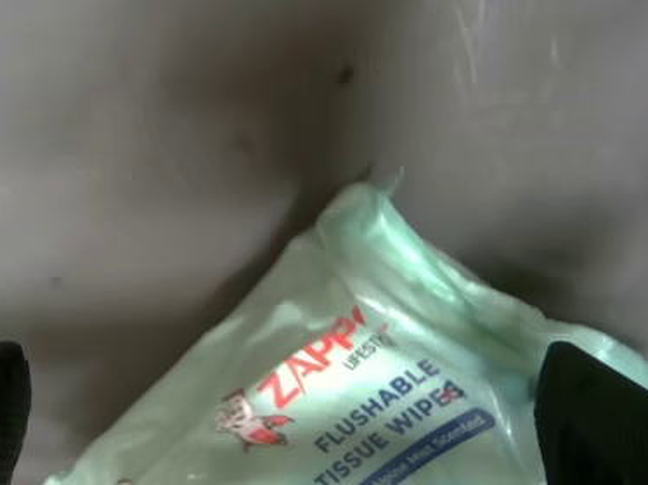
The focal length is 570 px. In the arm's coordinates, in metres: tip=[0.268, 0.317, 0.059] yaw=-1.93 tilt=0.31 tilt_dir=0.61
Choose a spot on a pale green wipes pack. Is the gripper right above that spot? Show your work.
Pale green wipes pack: pixel (409, 364)
Spot straight below the gripper: (287, 330)
Error right in the picture ≈ 0.024 m
Error up in the picture ≈ -0.003 m
Picture right, in the arm's axes = (cos(yaw), sin(yaw)) = (cos(-1.93), sin(-1.93)) = (-0.352, -0.936)
Picture up, in the arm's axes = (-sin(yaw), cos(yaw)) = (0.936, -0.352)
Move = error right · picture right + error up · picture up = 0.024 · (-0.352, -0.936) + (-0.003) · (0.936, -0.352) = (-0.011, -0.021) m
Target = tip + move = (0.268, 0.317) + (-0.011, -0.021) = (0.257, 0.296) m
Length of the move = √((-0.011)² + (-0.021)²) = 0.024 m
Lined up (within 0.02 m)? 0.024 ≥ 0.02, so no
